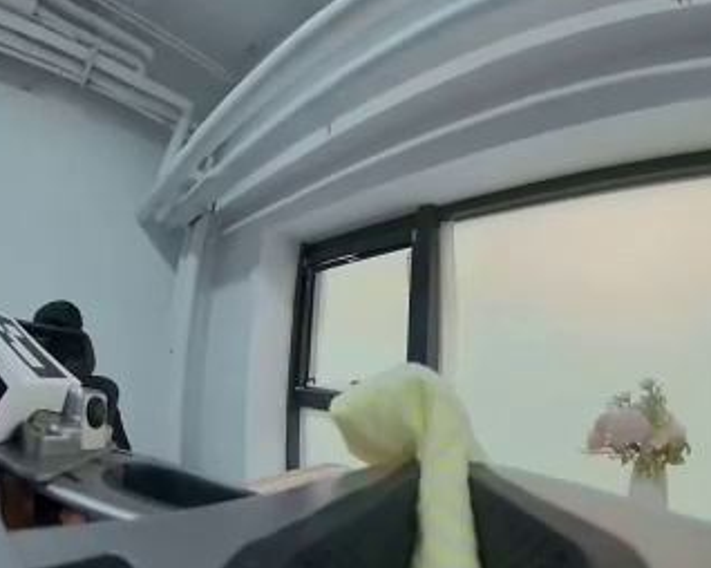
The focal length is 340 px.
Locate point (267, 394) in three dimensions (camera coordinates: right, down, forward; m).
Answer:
(-0.498, 0.596, 1.836)

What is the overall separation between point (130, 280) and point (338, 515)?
2.73 m

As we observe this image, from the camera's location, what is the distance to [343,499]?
0.272 ft

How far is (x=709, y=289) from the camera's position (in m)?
0.67

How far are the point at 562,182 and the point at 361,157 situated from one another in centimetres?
87.0

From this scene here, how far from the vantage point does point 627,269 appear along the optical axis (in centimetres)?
88.6

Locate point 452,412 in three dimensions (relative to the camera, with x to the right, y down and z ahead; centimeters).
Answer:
(3.0, 4.2, 10.2)

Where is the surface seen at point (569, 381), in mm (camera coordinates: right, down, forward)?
(710, 336, 960)

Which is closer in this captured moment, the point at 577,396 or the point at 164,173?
the point at 577,396

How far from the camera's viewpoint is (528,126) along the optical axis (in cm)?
91.8

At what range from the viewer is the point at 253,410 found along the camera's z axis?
1.77 metres

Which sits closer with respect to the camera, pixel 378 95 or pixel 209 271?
pixel 378 95

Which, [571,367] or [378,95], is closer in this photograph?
[571,367]

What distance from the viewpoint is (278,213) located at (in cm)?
193.4

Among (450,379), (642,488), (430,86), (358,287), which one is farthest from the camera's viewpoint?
(358,287)

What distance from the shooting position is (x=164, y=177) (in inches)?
75.57

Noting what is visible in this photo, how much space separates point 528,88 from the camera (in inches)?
36.96

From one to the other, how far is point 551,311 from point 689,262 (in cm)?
51.0

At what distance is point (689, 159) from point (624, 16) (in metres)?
0.52

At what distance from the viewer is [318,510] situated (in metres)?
0.07

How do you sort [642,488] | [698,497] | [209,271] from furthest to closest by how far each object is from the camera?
[209,271], [698,497], [642,488]

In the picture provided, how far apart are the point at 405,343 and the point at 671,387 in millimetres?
1068

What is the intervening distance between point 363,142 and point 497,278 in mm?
839
